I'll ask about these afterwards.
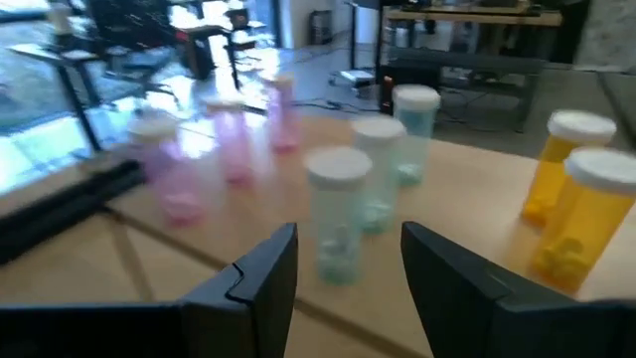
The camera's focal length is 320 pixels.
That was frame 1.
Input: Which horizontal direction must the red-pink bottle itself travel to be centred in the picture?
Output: right
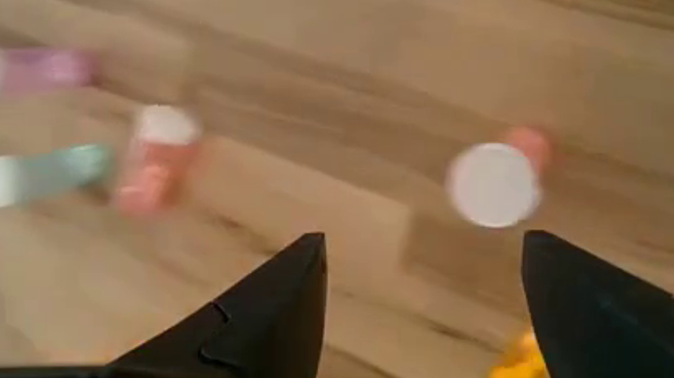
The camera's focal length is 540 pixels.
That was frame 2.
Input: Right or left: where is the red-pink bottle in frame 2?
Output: right
